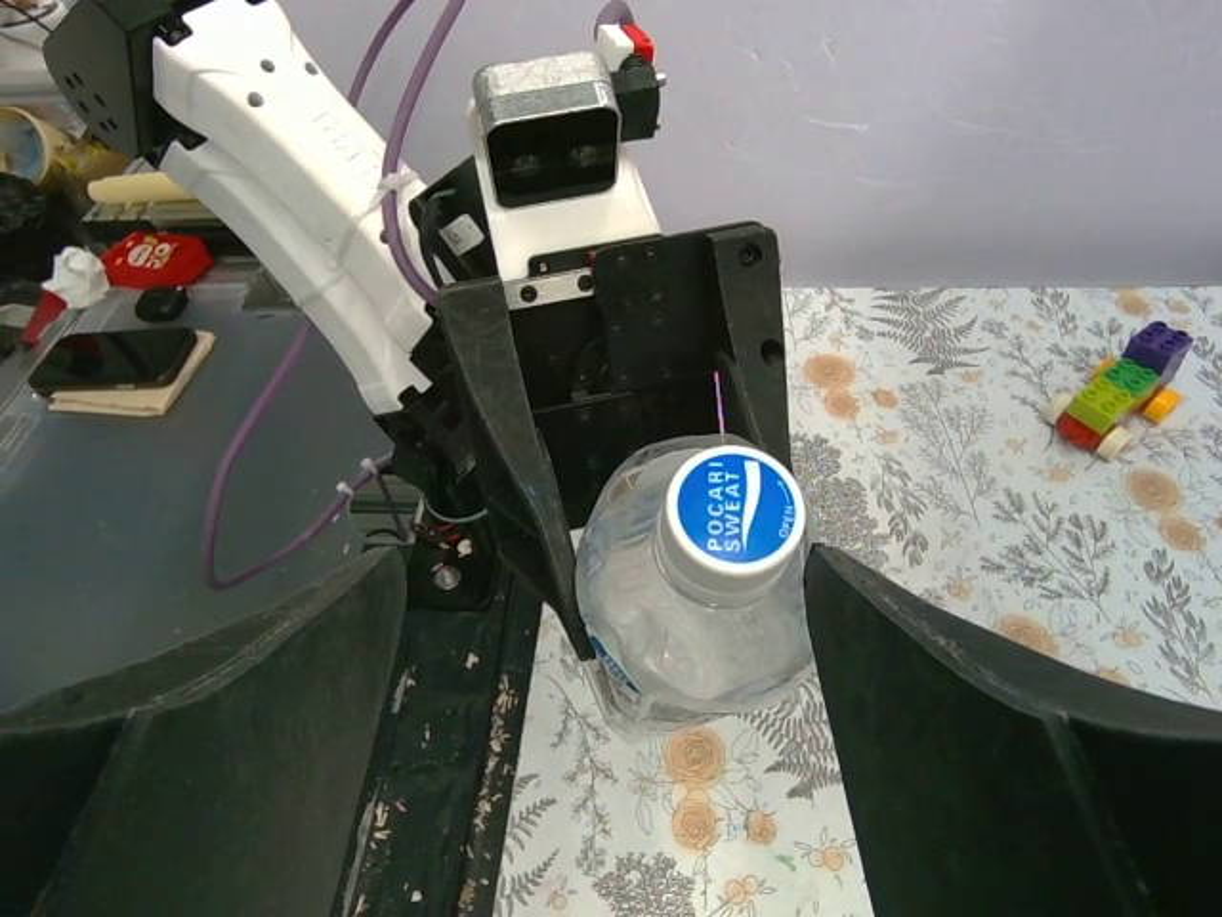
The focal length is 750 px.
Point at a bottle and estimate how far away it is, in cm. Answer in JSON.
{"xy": [694, 539], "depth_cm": 15.1}
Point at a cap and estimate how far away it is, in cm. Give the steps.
Pixel: (732, 526)
Opposite edges: (732, 446), (732, 597)
Apparent size = 597 − 446 = 151 px
True size ≈ 3.1 cm
Distance from the camera = focal length × true size / apparent size = 750 × 3.1 / 151 = 15.4 cm
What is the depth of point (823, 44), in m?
0.618
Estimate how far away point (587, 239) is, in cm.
26.0
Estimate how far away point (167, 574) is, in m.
0.601
